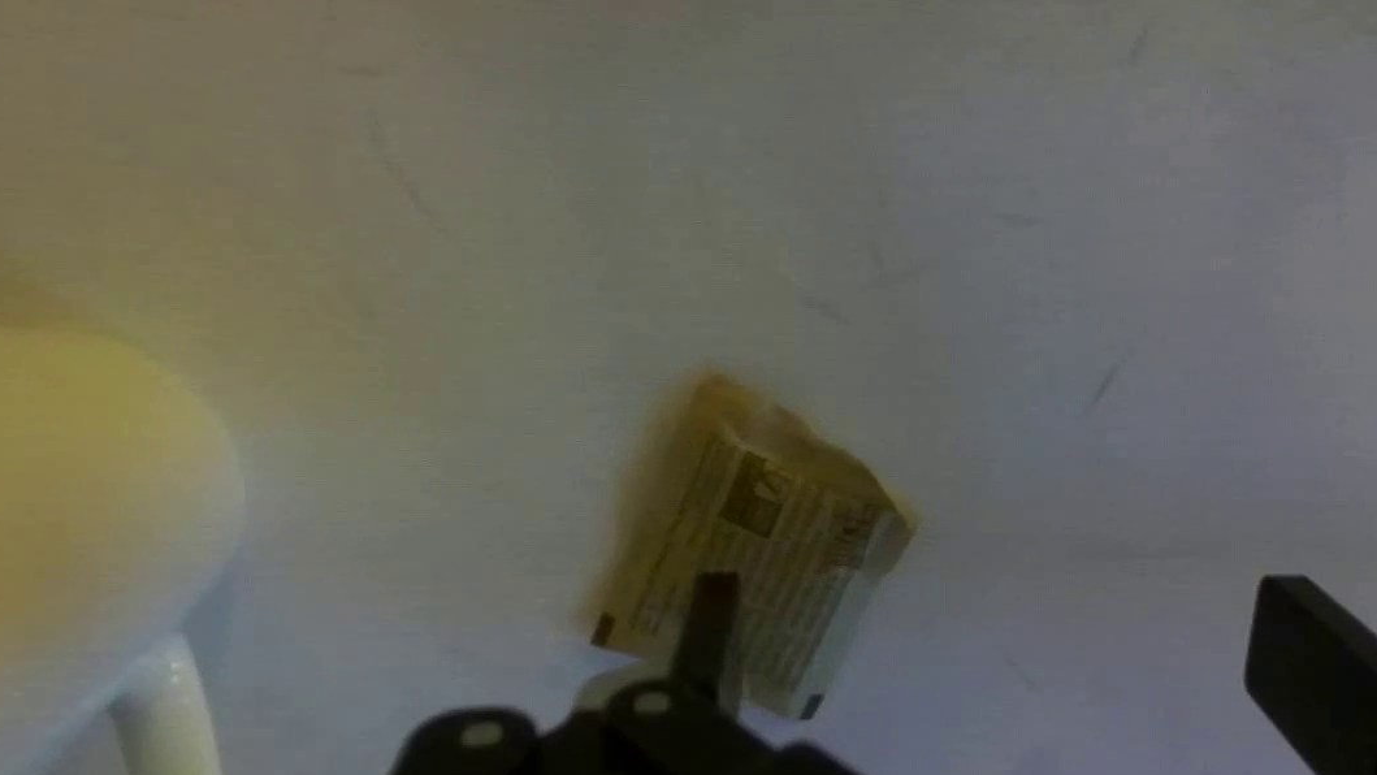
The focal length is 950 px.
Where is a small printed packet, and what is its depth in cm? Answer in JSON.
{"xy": [802, 559], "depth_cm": 19.2}
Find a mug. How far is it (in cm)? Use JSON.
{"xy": [87, 546], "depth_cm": 14.6}
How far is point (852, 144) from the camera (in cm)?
17.2
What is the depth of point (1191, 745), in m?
0.211
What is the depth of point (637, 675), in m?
0.202
